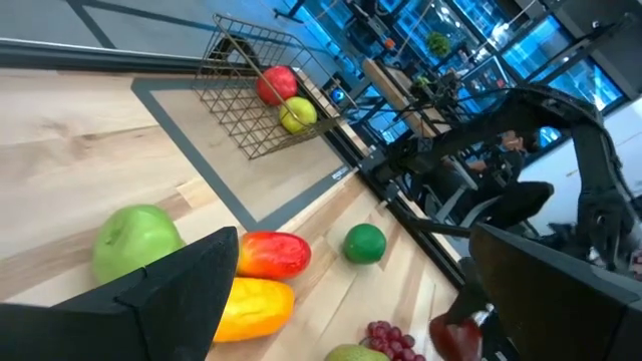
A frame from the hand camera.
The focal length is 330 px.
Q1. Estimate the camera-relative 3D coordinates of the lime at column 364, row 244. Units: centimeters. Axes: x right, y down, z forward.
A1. 6.6, 9.9, 53.4

